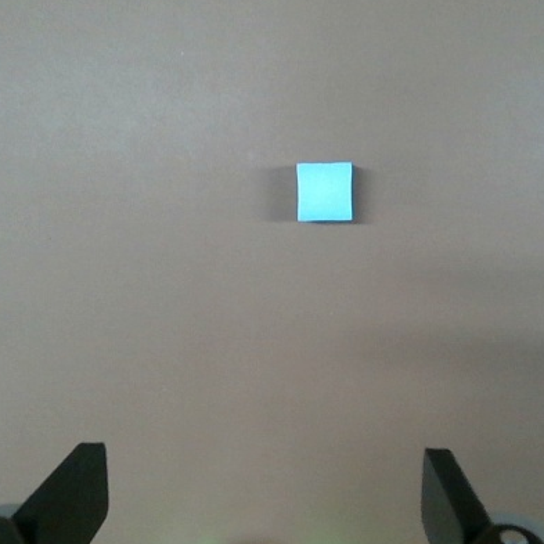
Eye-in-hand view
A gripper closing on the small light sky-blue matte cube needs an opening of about 0.056 metres.
